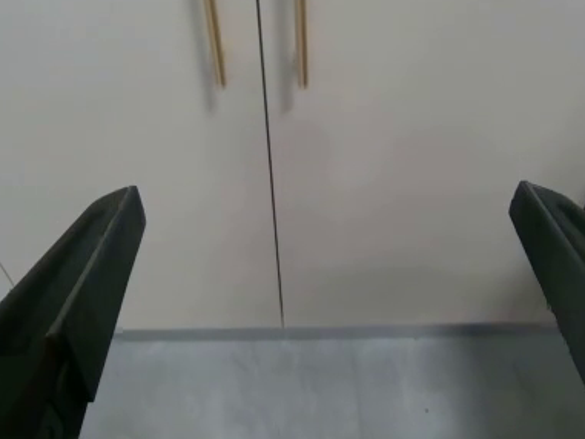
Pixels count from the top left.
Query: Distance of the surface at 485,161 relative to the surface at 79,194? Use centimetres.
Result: Close to 50.5 cm.
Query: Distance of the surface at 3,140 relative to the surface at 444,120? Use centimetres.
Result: Close to 50.2 cm.
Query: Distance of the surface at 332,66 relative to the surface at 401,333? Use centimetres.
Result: Close to 60.4 cm.
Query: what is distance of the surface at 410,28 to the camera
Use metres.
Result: Depth: 0.491 m.
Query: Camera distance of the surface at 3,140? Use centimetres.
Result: It's roughly 57.1 cm from the lens.
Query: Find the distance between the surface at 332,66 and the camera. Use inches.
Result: I'd say 20.4 in.
